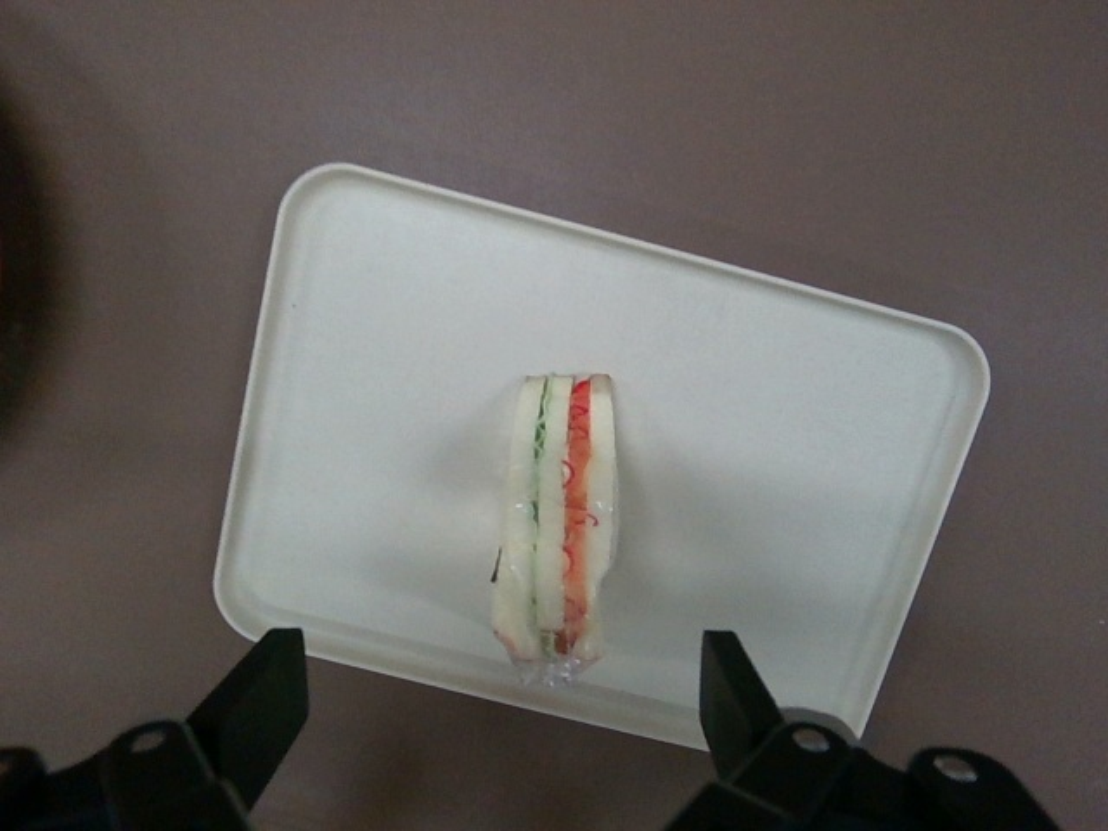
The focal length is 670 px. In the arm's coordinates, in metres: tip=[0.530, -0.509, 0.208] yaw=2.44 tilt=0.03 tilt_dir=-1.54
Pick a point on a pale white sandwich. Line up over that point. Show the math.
Pale white sandwich: pixel (558, 520)
Where the gripper would land: (537, 486)
Error right in the picture ~ 0.010 m
Error up in the picture ~ -0.014 m
Picture right, in the arm's axes = (cos(yaw), sin(yaw)) = (cos(2.44), sin(2.44)) = (-0.764, 0.645)
Picture up, in the arm's axes = (-sin(yaw), cos(yaw)) = (-0.645, -0.764)
Move = error right * picture right + error up * picture up = 0.010 * (-0.764, 0.645) + (-0.014) * (-0.645, -0.764) = (0.001, 0.017) m
New position = tip + move = (0.530, -0.509) + (0.001, 0.017) = (0.531, -0.492) m
Length of the move = sqrt(0.001**2 + 0.017**2) = 0.017 m
Lined up already (within 0.02 m)? 0.017 < 0.02, so yes
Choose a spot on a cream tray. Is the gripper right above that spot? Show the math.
Cream tray: pixel (779, 450)
Where the gripper would land: (537, 486)
Error right in the picture ~ 0.129 m
Error up in the picture ~ 0.007 m
Picture right, in the arm's axes = (cos(yaw), sin(yaw)) = (cos(2.44), sin(2.44)) = (-0.764, 0.645)
Picture up, in the arm's axes = (-sin(yaw), cos(yaw)) = (-0.645, -0.764)
Move = error right * picture right + error up * picture up = 0.129 * (-0.764, 0.645) + 0.007 * (-0.645, -0.764) = (-0.103, 0.078) m
New position = tip + move = (0.530, -0.509) + (-0.103, 0.078) = (0.427, -0.431) m
Length of the move = sqrt((-0.103)**2 + 0.078**2) = 0.129 m
Lined up (within 0.02 m)? 0.129 >= 0.02, so no
